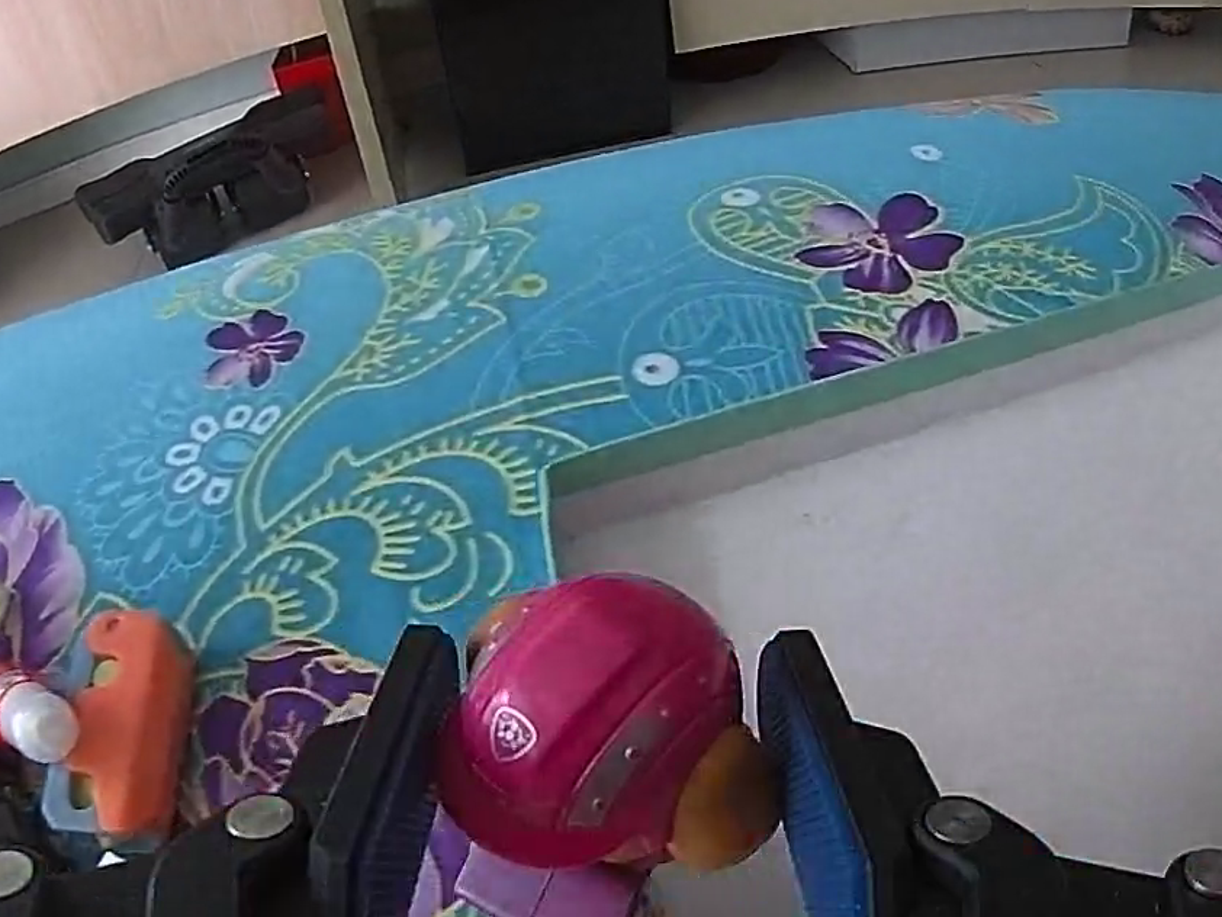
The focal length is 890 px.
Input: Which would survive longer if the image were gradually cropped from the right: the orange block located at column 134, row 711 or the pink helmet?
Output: The orange block.
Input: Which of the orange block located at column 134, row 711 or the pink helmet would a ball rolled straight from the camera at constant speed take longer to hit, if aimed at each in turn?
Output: The orange block.
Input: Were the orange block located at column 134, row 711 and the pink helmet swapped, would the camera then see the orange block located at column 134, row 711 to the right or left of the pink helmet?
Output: Right.
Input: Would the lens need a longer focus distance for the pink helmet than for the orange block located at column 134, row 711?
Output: No.
